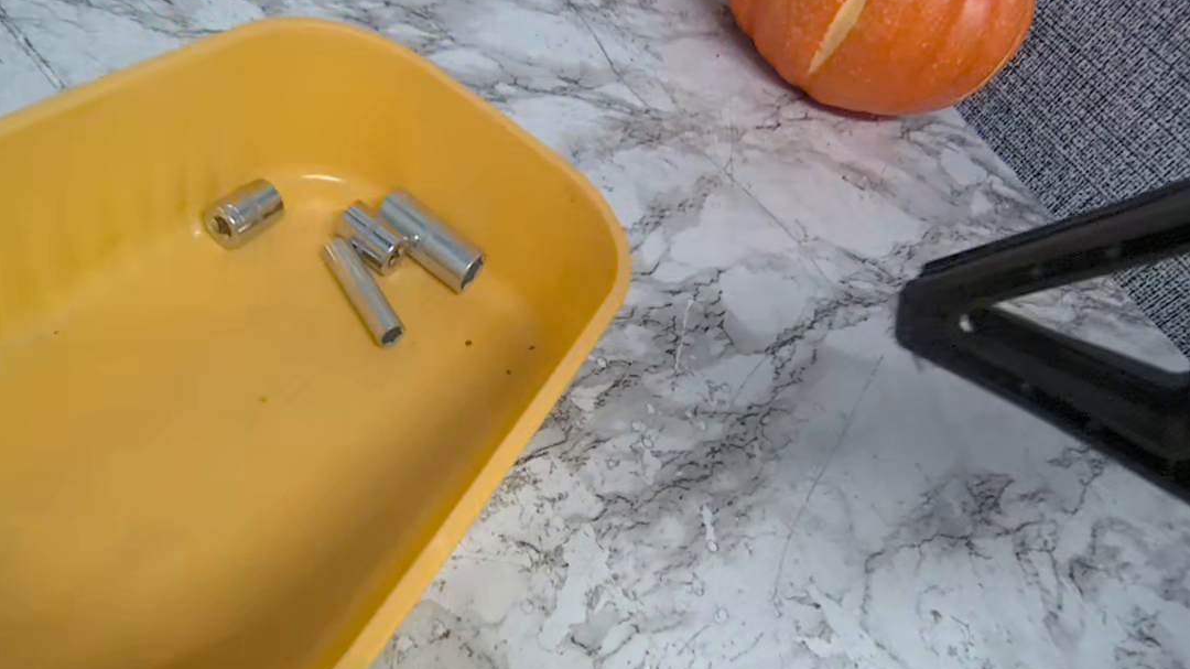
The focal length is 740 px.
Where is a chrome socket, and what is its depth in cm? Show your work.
Location: (436, 244)
Edge pixels: (381, 202), (475, 278)
Size in pixels = sqrt((475 - 381)**2 + (278 - 202)**2) = 121 px
True size ~ 4.7 cm
Depth = focal length * true size / size in pixels = 740 * 4.7 / 121 = 28.7 cm
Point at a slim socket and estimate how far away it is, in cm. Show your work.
Location: (341, 258)
Edge pixels: (331, 239), (394, 342)
Size in pixels = sqrt((394 - 331)**2 + (342 - 239)**2) = 121 px
True size ~ 4.6 cm
Depth = focal length * true size / size in pixels = 740 * 4.6 / 121 = 28.1 cm
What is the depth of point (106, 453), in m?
0.213
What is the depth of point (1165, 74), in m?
0.546
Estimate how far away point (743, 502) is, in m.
0.294
